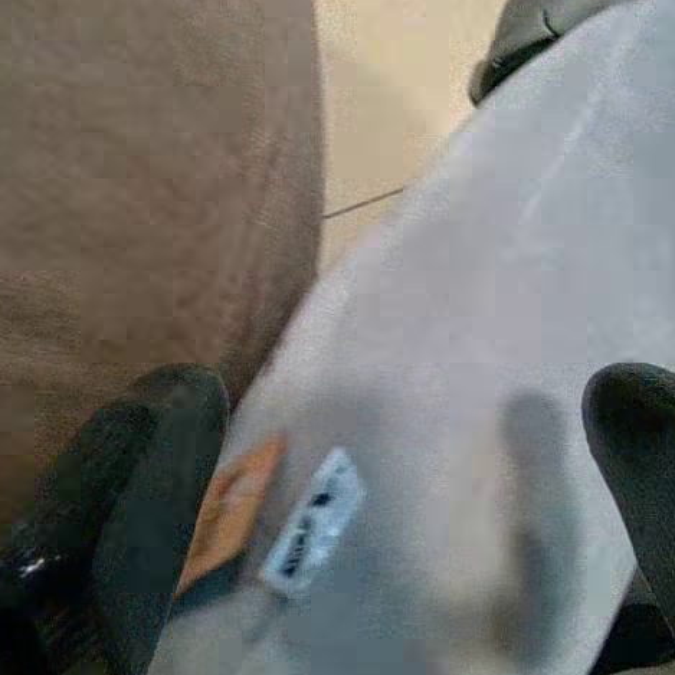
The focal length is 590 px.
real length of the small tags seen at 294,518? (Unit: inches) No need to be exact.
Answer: about 1 inch
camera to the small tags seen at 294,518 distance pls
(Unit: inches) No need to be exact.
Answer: about 4 inches
